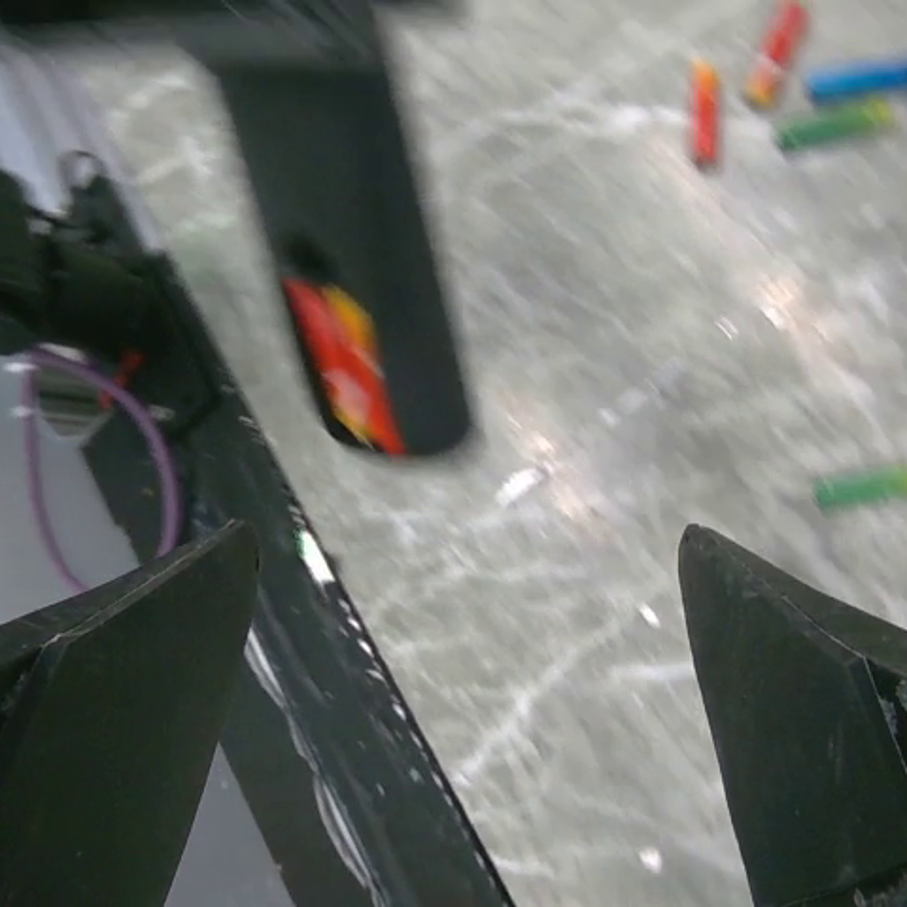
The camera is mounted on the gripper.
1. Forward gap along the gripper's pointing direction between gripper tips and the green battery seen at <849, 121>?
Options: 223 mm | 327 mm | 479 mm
223 mm
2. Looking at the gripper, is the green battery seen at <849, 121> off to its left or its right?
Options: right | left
right
